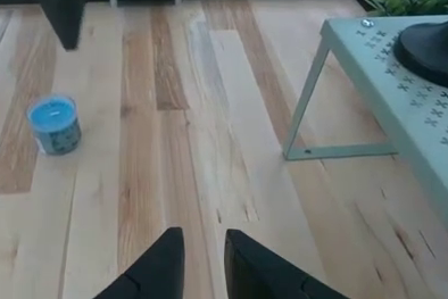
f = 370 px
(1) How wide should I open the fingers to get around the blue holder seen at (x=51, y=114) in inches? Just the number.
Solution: 1.8
